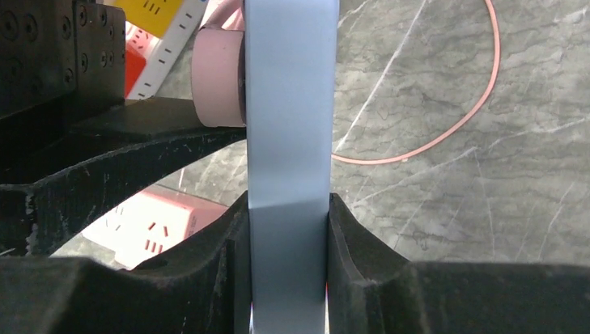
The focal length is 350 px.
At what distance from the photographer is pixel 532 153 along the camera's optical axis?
0.209m

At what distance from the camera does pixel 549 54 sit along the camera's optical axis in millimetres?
211

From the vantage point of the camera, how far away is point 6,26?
8.0 cm

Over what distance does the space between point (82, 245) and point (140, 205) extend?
0.189 metres

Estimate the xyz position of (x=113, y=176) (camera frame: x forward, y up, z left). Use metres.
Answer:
(0.104, -0.003, 0.053)

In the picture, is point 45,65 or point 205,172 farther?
point 205,172

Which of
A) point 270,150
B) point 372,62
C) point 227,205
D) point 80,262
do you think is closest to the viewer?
point 80,262

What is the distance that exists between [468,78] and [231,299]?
0.729ft

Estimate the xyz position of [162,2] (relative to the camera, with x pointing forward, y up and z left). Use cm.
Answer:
(32.8, 15.5, 12.5)

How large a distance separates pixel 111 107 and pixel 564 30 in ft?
0.852

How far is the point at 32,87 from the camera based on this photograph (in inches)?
3.61

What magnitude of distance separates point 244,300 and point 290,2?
0.277 ft

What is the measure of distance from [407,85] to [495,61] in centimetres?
5.9

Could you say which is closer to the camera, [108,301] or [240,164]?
[108,301]

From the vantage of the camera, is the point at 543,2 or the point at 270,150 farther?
the point at 543,2

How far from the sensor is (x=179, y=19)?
1.149 feet

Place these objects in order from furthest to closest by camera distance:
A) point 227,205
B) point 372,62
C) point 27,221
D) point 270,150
point 227,205
point 372,62
point 270,150
point 27,221

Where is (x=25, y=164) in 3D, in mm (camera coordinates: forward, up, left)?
(90, 1, 68)

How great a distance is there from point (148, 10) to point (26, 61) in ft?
0.894

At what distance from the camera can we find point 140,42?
363mm

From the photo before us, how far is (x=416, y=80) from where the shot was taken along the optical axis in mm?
250

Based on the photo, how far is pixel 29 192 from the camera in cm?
7.8

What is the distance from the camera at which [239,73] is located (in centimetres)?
11.1
